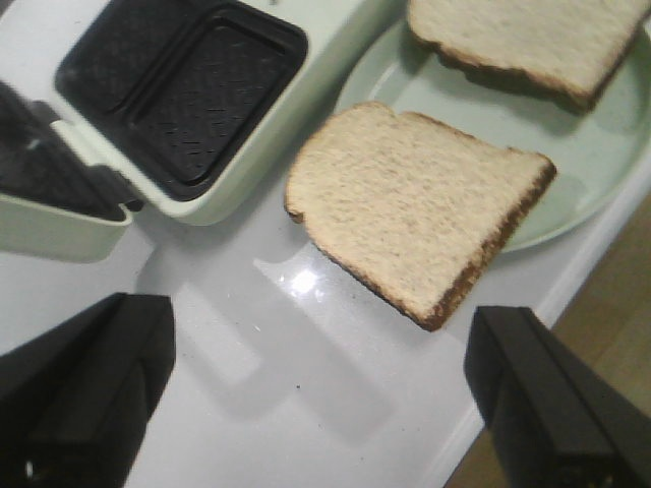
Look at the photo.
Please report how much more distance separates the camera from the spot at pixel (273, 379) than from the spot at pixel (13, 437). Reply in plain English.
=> The depth gap between the spot at pixel (13, 437) and the farther spot at pixel (273, 379) is 24.7 cm.
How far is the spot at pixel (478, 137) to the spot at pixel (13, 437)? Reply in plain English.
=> The estimated distance from the spot at pixel (13, 437) to the spot at pixel (478, 137) is 28.6 cm.
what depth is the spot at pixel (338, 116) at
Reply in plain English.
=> In this image, the depth of the spot at pixel (338, 116) is roughly 32.1 cm.
